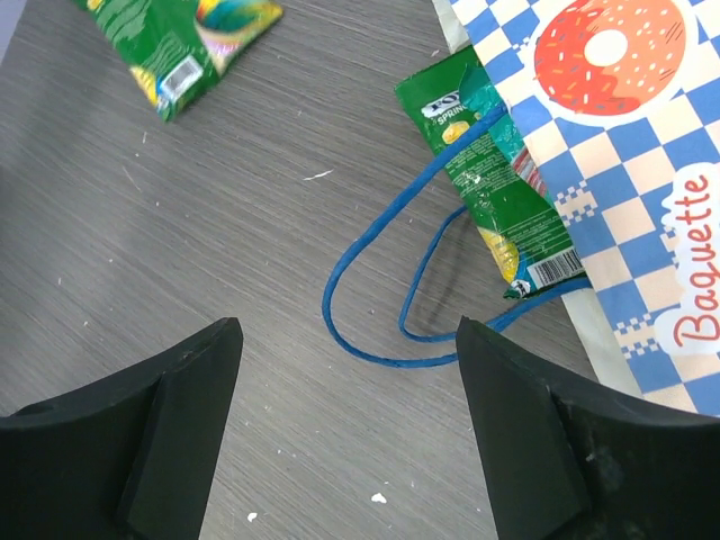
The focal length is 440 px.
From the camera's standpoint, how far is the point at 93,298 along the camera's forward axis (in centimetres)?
41.7

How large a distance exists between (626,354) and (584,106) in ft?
0.276

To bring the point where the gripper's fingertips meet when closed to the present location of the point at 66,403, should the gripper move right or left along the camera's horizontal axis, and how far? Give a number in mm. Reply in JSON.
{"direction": "left", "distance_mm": 48}

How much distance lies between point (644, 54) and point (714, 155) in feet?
0.129

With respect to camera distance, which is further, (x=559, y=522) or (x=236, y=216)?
(x=236, y=216)

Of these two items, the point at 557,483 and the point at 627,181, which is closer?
the point at 557,483

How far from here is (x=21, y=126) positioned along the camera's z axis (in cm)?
47.2

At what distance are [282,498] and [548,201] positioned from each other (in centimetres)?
28.1

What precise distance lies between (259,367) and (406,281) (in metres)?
0.136

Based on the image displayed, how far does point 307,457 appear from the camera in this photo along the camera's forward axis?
330 mm

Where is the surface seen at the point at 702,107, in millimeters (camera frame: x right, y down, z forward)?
(107, -52, 135)

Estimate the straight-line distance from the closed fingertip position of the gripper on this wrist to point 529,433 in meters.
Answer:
0.072

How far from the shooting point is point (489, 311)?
0.294 meters

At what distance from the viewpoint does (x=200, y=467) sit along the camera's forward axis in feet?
0.370

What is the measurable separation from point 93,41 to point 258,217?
0.915 ft

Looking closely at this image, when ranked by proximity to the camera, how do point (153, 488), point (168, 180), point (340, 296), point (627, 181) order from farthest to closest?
point (168, 180)
point (340, 296)
point (627, 181)
point (153, 488)

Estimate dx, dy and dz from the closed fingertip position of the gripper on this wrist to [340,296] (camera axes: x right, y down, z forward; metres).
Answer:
(-0.008, -0.002, 0.182)

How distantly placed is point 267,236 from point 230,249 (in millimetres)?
36

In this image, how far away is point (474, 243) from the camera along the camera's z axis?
11.82 inches

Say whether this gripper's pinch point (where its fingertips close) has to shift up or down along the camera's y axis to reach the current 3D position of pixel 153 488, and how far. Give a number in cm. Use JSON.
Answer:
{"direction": "down", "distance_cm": 2.4}

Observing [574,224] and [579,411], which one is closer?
[579,411]

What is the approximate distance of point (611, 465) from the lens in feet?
0.202

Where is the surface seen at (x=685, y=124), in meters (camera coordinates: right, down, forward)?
(0.103, -0.047, 0.136)

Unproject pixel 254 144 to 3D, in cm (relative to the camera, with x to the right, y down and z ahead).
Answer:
(-8.2, -10.9, 36.8)

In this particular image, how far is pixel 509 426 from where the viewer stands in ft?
0.335

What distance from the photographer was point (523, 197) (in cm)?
25.7

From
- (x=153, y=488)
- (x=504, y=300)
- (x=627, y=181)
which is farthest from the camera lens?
(x=504, y=300)
